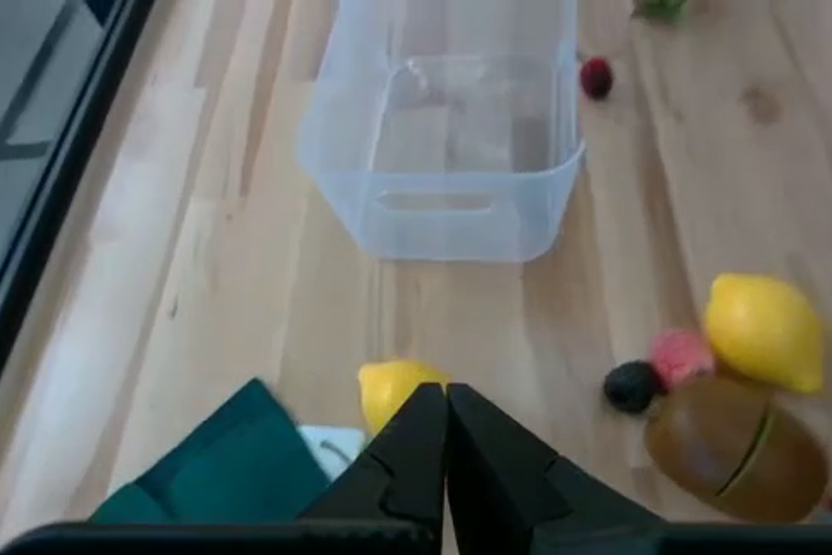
Still short of the small round yellow toy fruit @ 763,326 after the jaws advance 8 centimeters straight ahead?
(A) Yes
(B) No
(A)
How much left-right adjustment before the fingers are lined up with the small round yellow toy fruit @ 763,326?
(A) 15.0 centimeters left
(B) 15.0 centimeters right
(B)
